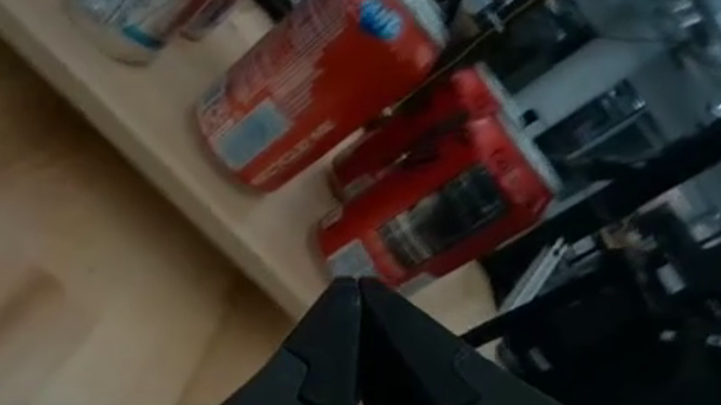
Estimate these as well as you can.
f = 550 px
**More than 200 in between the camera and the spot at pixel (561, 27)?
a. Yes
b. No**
b.

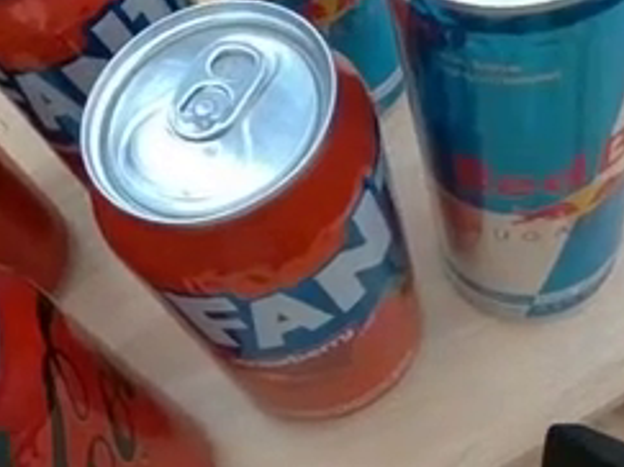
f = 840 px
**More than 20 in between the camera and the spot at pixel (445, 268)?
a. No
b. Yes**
a.

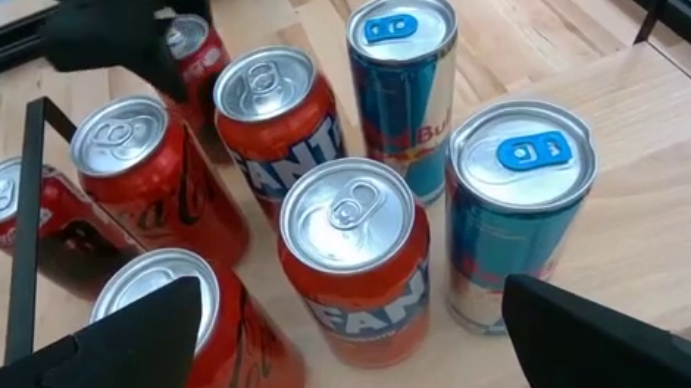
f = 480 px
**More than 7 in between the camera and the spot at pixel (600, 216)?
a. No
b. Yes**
b.

